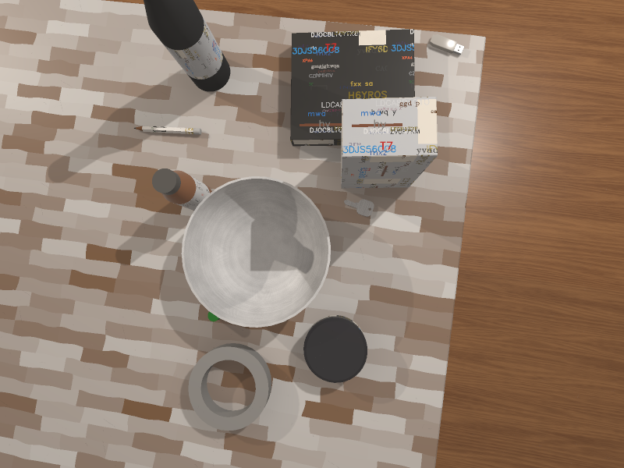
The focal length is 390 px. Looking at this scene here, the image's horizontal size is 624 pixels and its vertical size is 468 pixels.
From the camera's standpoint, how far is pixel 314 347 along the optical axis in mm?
513

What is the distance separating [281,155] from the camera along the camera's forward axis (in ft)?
1.878

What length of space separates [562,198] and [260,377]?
4.259ft

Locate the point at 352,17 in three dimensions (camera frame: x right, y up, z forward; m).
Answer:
(0.151, 0.815, 1.460)

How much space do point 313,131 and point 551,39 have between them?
1.340 meters

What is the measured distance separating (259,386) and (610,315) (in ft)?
4.400

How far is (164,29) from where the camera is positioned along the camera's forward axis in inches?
17.29

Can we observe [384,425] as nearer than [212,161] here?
Yes

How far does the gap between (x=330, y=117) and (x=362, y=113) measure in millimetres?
148

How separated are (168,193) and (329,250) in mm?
208

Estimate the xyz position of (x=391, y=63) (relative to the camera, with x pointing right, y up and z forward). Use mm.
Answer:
(112, 238, 541)

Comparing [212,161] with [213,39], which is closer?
[213,39]

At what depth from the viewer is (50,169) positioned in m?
0.596

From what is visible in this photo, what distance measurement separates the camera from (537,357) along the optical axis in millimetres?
1319

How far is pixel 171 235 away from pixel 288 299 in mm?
202

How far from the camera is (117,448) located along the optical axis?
556mm

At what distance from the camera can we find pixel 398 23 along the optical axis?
1446mm

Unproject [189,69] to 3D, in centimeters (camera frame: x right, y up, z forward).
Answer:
(-16.4, 22.1, 52.0)

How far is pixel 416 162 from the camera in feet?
1.376

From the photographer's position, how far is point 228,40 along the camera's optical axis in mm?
592
